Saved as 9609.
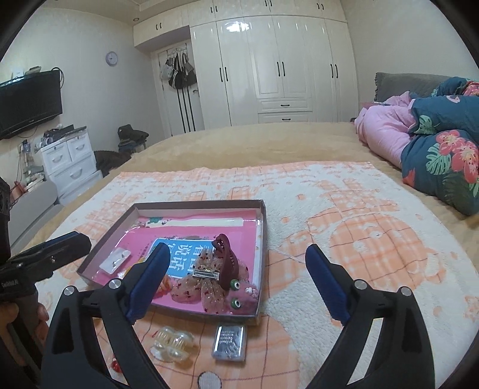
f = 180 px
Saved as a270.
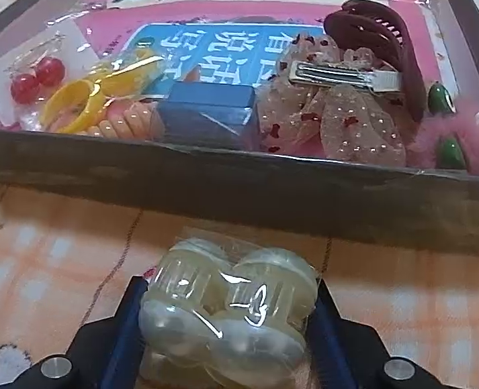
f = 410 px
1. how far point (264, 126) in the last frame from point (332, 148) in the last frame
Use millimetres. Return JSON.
{"value_mm": 29}
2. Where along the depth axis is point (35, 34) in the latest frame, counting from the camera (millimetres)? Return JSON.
{"value_mm": 274}
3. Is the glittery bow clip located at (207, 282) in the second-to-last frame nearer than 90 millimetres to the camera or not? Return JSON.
{"value": false}
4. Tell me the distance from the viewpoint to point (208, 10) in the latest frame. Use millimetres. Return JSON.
{"value_mm": 267}
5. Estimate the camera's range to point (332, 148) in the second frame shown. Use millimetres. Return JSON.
{"value_mm": 145}
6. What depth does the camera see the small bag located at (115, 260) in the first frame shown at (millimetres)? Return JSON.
{"value_mm": 259}
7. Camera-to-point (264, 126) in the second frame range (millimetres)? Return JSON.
{"value_mm": 158}
